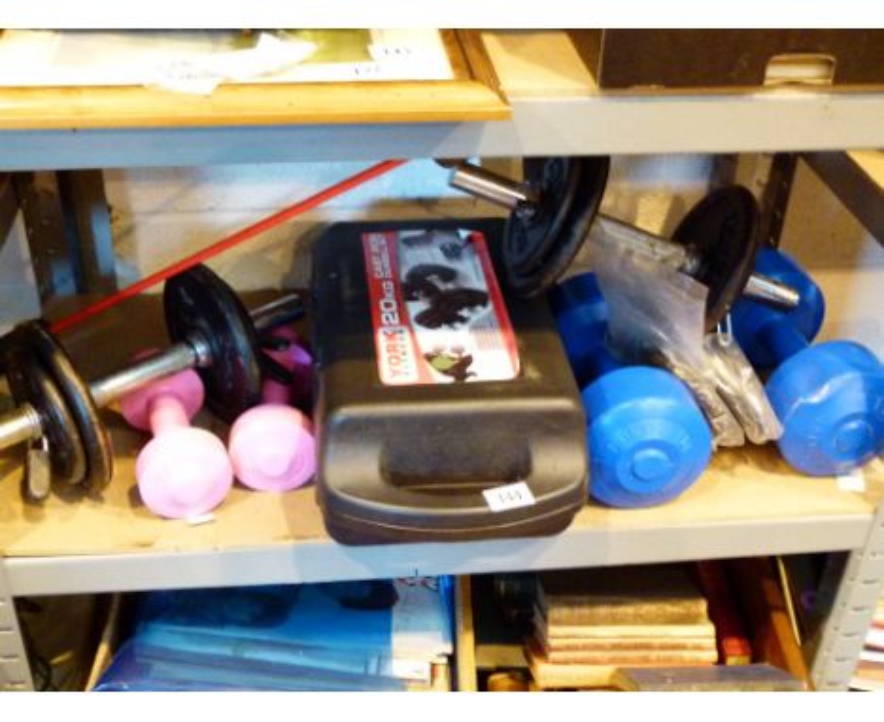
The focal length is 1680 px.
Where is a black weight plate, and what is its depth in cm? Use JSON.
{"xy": [74, 401], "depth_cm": 141.9}
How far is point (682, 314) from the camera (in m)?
1.512
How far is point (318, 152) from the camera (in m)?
1.235
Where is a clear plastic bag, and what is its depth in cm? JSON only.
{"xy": [679, 337], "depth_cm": 153.1}
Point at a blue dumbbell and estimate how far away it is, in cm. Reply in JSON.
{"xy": [628, 409], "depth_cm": 145.0}
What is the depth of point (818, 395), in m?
1.492
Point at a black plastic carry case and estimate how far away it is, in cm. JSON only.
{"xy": [437, 424], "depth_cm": 141.5}
